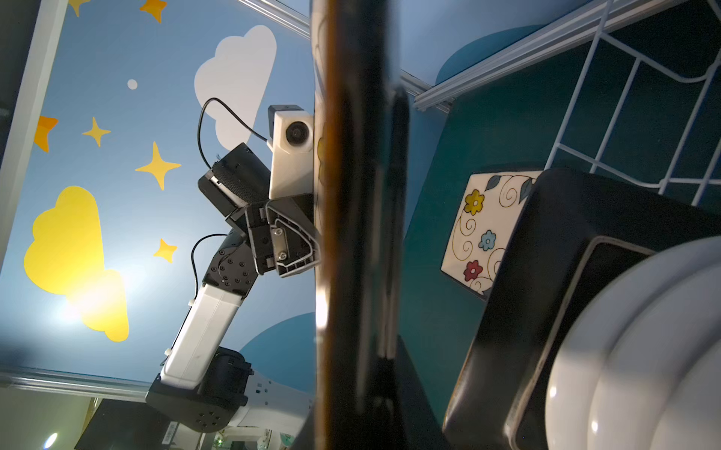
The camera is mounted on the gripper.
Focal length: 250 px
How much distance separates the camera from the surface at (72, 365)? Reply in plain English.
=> The estimated depth of the surface at (72, 365) from the camera is 26.1 inches.
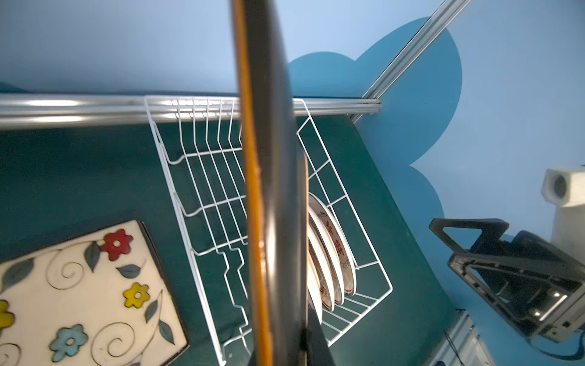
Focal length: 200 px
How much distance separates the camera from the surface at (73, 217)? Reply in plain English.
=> The estimated depth of the surface at (73, 217) from the camera is 12.4 inches.
